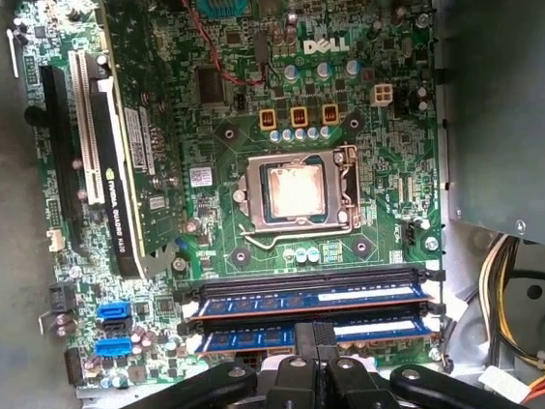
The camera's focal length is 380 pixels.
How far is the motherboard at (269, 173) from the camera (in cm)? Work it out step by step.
Actual size ≈ 24.3 cm
Opposite edges: (43, 190), (437, 161)
Size in pixels = sqrt((437 - 43)^2 + (190 - 161)^2) = 395 px
Depth = focal length * actual size / size in pixels = 380 * 24.3 / 395 = 23.4 cm
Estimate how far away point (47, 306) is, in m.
0.235
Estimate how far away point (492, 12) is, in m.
0.177
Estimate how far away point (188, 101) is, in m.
0.228
